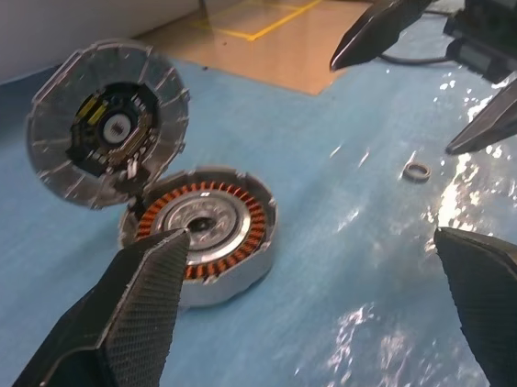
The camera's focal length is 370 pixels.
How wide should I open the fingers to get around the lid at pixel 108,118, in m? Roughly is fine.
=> Width-wise, the lid at pixel 108,118 comes in at 0.09 metres.
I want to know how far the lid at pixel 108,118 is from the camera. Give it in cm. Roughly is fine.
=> The lid at pixel 108,118 sits 19 centimetres from the camera.
